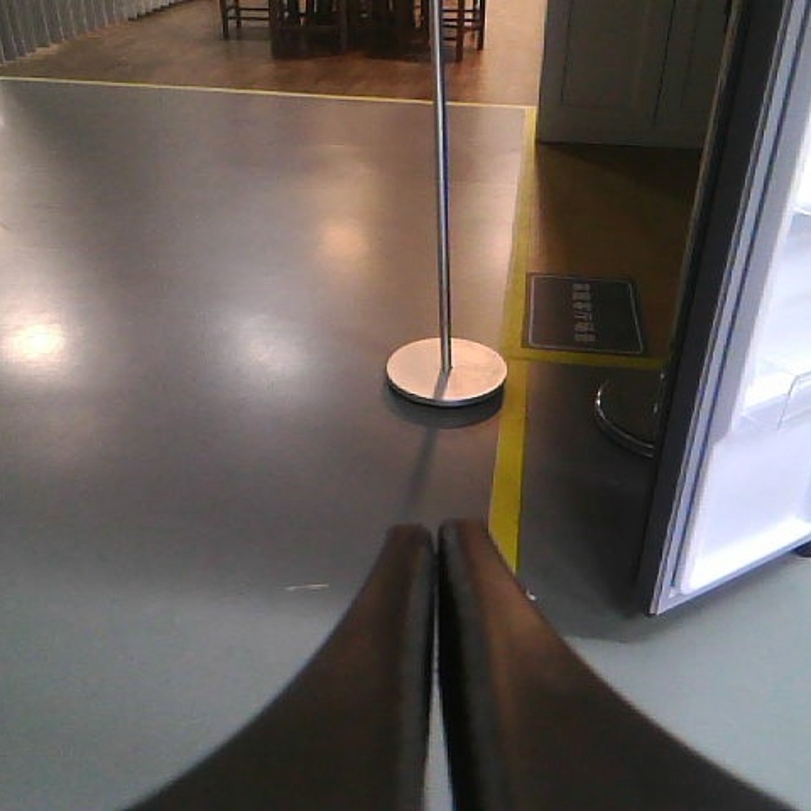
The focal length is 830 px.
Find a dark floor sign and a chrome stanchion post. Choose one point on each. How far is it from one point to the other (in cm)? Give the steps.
Dark floor sign: at (575, 313), depth ≈ 216.8 cm
Chrome stanchion post: at (443, 370), depth ≈ 185.1 cm
Difference in the image plane ≈ 37.7 cm
Depth difference = 216.8 − 185.1 = 31.7 cm
Distance = √(difference in the image plane² + depth difference²) = √(37.7² + 31.7²) = 49.3 cm
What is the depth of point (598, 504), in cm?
151.2
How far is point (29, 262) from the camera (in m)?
2.430
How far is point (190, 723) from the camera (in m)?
1.126
